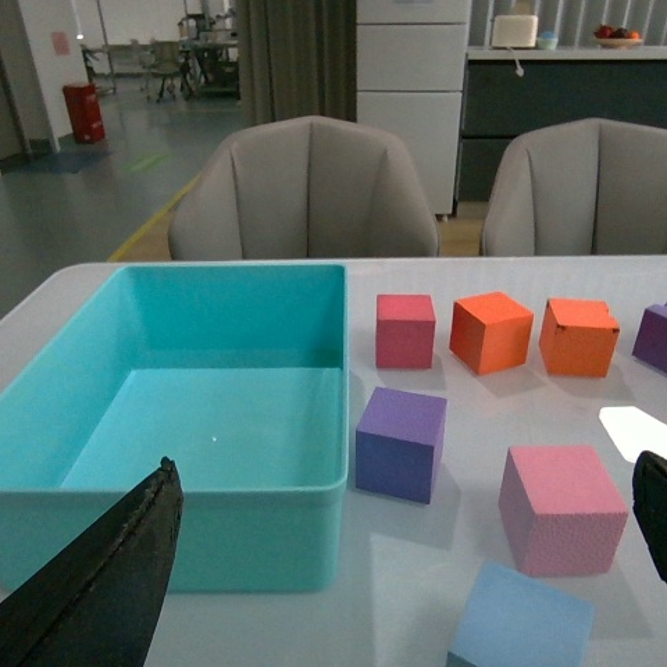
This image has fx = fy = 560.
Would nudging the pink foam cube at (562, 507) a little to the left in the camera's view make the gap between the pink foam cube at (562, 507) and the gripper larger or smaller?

smaller

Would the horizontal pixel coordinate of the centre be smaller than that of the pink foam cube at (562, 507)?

yes

